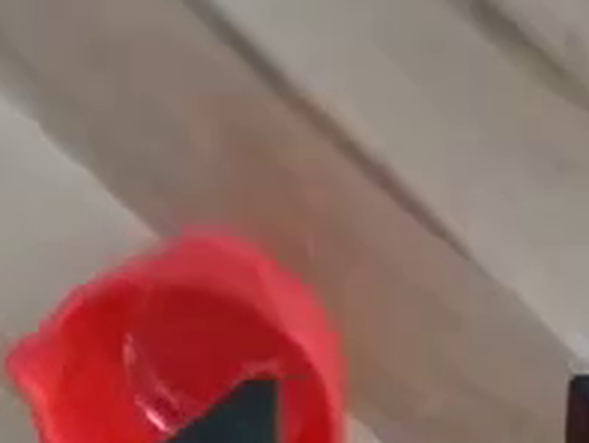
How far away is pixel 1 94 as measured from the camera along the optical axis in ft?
0.678

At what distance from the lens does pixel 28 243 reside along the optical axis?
21.5 cm

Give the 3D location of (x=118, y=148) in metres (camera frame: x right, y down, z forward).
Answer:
(-0.037, -0.015, 0.205)

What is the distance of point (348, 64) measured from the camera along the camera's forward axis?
7.56 inches

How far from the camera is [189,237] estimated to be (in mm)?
208

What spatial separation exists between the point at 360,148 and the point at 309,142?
1.0 centimetres

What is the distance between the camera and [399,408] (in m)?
0.210

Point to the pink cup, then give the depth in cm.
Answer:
[165,357], 19.8 cm

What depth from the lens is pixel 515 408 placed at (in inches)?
8.08

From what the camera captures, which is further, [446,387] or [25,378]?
[446,387]

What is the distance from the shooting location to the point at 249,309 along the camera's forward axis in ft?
0.615

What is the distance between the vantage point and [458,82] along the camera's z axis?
0.189m

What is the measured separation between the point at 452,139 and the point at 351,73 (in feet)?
0.079

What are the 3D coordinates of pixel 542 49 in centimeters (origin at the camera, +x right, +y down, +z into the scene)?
(4.8, -3.3, 18.4)

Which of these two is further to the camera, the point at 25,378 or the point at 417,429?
the point at 417,429

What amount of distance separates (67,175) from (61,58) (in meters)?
0.025

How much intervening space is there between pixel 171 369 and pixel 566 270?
0.083m
